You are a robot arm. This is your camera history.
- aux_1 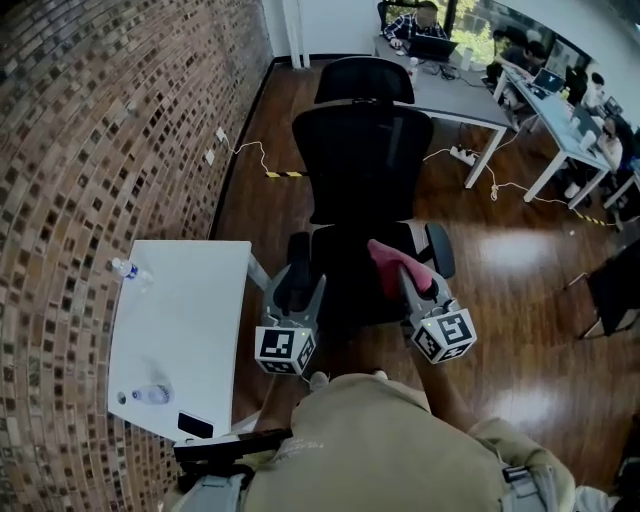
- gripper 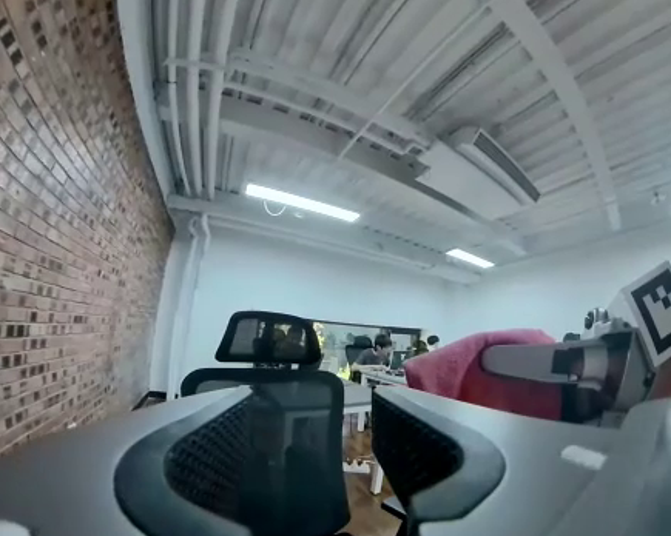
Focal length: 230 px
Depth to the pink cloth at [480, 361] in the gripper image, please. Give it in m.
0.18 m
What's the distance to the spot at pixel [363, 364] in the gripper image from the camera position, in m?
2.82 m
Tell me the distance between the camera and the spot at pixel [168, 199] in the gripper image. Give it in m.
2.21 m
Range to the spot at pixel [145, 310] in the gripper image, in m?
2.01 m
